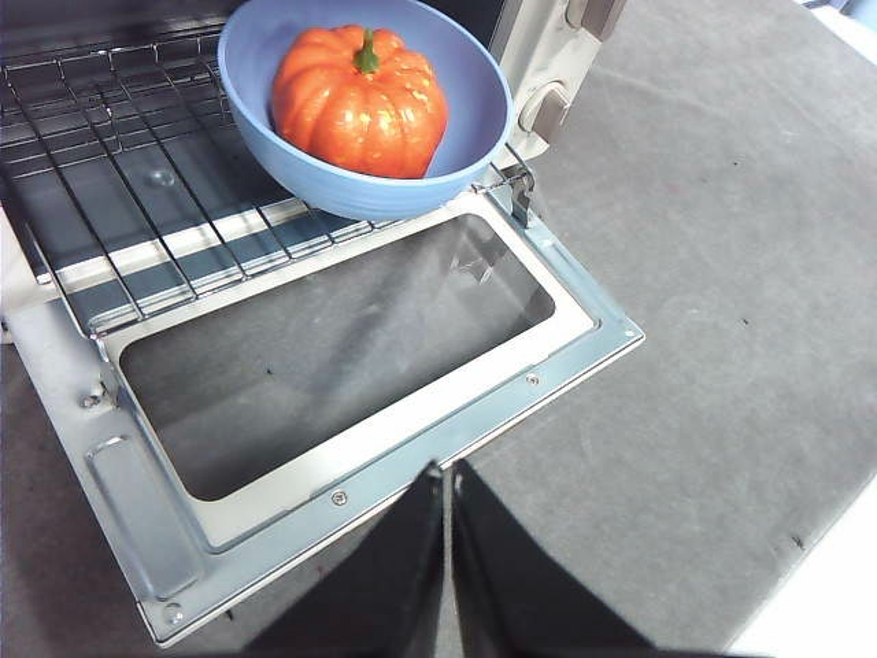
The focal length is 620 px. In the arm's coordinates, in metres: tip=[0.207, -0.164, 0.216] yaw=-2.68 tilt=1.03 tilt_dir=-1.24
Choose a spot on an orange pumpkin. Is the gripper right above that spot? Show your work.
Orange pumpkin: pixel (359, 103)
Spot straight below the gripper: (357, 647)
Gap right in the picture ~ -0.031 m
Gap up in the picture ~ 0.202 m
Picture right, in the arm's axes = (cos(yaw), sin(yaw)) = (cos(-2.68), sin(-2.68)) = (-0.895, -0.445)
Picture up, in the arm's axes = (-sin(yaw), cos(yaw)) = (0.445, -0.895)
Move = gap right * picture right + gap up * picture up = -0.031 * (-0.895, -0.445) + 0.202 * (0.445, -0.895) = (0.118, -0.167) m
Goal = tip + move = (0.207, -0.164) + (0.118, -0.167) = (0.325, -0.331) m
Distance to move = sqrt(0.118**2 + (-0.167)**2) = 0.204 m
Lined up (within 0.02 m)? 0.204 >= 0.02, so no
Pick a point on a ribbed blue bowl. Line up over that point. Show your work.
Ribbed blue bowl: pixel (466, 84)
Spot straight below the gripper: (357, 647)
Gap right in the picture ~ 0.025 m
Gap up in the picture ~ 0.258 m
Picture right, in the arm's axes = (cos(yaw), sin(yaw)) = (cos(-2.68), sin(-2.68)) = (-0.895, -0.445)
Picture up, in the arm's axes = (-sin(yaw), cos(yaw)) = (0.445, -0.895)
Move = gap right * picture right + gap up * picture up = 0.025 * (-0.895, -0.445) + 0.258 * (0.445, -0.895) = (0.092, -0.242) m
Goal = tip + move = (0.207, -0.164) + (0.092, -0.242) = (0.299, -0.406) m
Distance to move = sqrt(0.092**2 + (-0.242)**2) = 0.259 m
Lined up before the move (within 0.02 m)? 0.259 >= 0.02, so no
